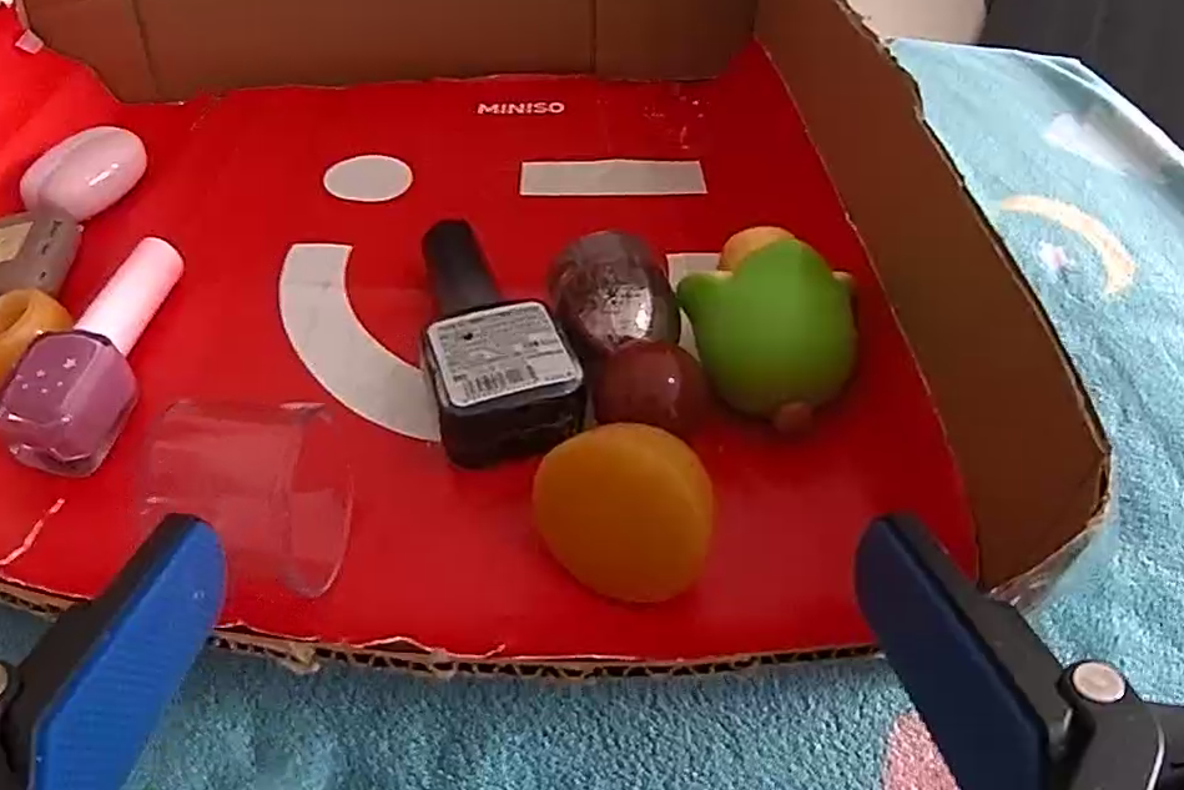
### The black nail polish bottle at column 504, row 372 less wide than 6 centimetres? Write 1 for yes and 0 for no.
1

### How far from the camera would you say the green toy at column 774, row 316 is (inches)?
6.7 inches

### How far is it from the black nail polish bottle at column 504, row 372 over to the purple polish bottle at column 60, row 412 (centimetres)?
11.2 centimetres

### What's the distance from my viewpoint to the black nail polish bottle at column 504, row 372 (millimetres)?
171 millimetres

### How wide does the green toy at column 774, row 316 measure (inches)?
1.6 inches

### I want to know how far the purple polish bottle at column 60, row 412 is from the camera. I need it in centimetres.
16.2 centimetres

